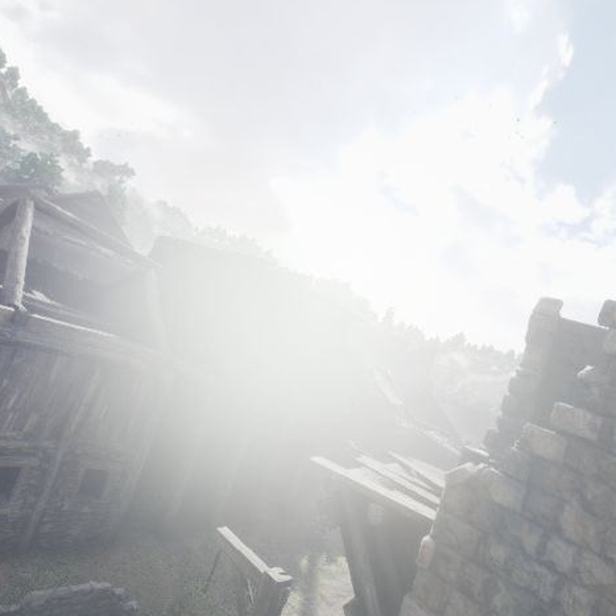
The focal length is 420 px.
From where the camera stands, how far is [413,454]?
31935 millimetres

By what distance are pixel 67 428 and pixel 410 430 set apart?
2365cm

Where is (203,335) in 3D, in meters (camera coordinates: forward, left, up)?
(18.78, 4.33, -1.10)

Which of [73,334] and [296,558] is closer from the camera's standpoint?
[73,334]

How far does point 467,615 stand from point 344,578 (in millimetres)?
14235

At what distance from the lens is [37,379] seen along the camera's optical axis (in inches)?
486

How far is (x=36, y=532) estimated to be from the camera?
13061 mm

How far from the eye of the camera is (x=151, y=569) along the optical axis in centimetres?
1443

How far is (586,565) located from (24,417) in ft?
42.6

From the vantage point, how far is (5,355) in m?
11.6

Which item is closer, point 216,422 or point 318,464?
point 318,464

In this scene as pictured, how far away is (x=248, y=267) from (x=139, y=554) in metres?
10.6

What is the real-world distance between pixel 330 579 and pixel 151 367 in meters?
11.2

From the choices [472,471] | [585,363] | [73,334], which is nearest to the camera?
[472,471]

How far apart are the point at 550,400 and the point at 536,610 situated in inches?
249

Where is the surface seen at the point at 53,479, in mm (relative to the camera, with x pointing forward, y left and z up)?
(13091, 6969, -4681)

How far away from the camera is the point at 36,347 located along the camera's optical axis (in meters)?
12.1

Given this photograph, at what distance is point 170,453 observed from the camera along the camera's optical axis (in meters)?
20.8

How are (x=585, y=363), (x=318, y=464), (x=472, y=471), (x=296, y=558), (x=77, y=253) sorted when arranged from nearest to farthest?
(x=472, y=471), (x=318, y=464), (x=585, y=363), (x=296, y=558), (x=77, y=253)

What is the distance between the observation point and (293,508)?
23.6 metres

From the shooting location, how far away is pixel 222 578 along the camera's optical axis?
1531 cm

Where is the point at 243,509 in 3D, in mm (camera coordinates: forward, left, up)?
(21160, 2864, -9322)

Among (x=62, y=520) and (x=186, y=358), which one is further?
(x=186, y=358)
